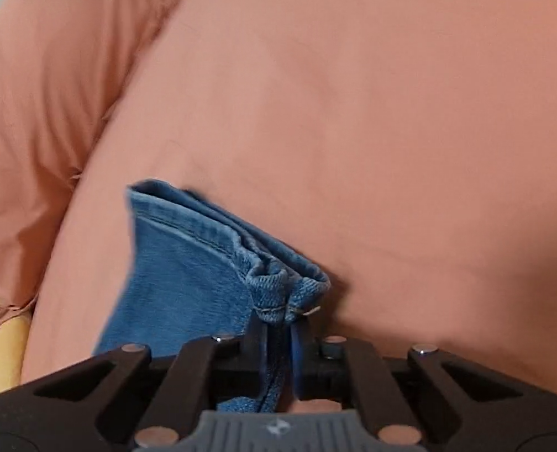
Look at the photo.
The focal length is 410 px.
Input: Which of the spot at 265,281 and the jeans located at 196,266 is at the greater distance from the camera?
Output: The jeans located at 196,266
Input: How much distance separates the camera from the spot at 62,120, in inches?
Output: 21 in
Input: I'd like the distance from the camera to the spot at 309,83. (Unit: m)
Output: 0.21 m
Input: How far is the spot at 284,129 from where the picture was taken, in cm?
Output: 21 cm
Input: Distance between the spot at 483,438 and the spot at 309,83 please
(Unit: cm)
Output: 19 cm
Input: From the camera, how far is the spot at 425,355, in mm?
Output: 86 mm
